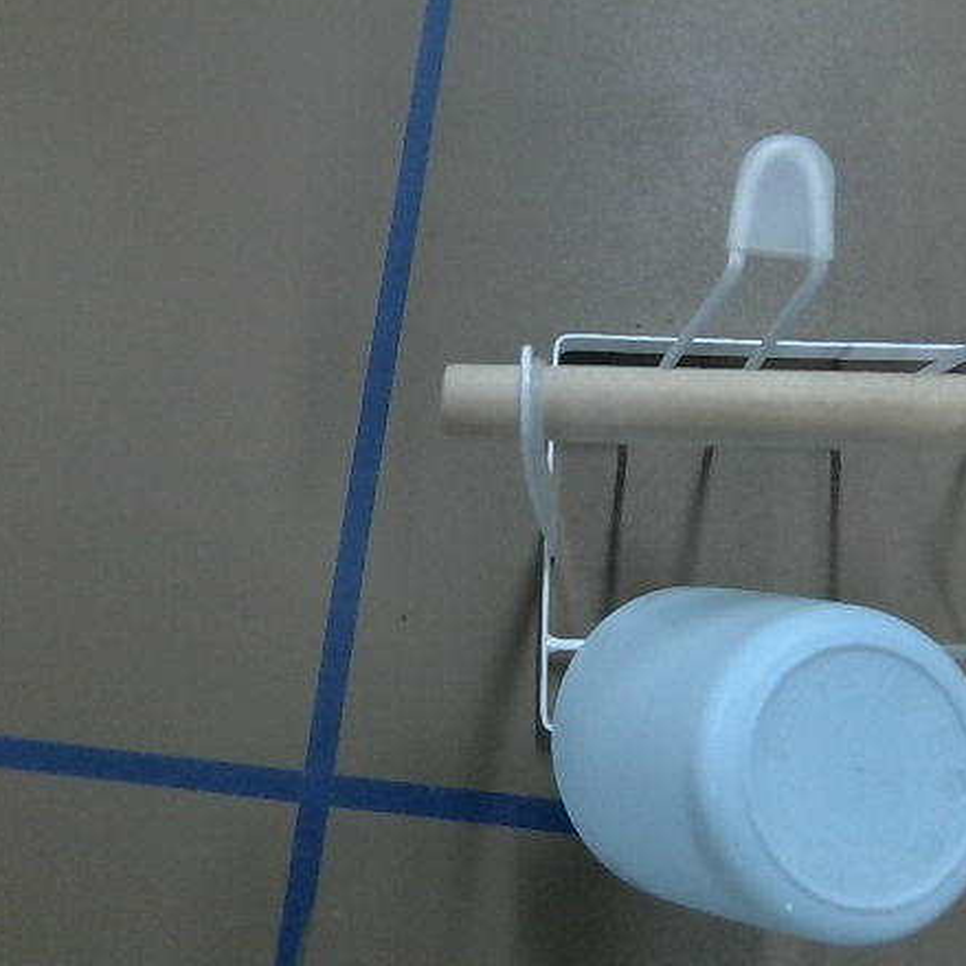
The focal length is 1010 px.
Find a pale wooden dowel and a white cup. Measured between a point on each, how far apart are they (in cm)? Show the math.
Pale wooden dowel: pixel (596, 405), depth ≈ 17.5 cm
White cup: pixel (776, 762), depth ≈ 17.5 cm
Gap across the image ≈ 6.9 cm
Depth gap = 17.5 - 17.5 = 0.0 cm
Total distance = sqrt(gap across the image^2 + depth gap^2) = sqrt(6.9^2 + 0.0^2) = 6.9 cm
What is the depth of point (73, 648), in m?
0.343
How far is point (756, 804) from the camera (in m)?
0.173
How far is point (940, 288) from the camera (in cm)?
36.0
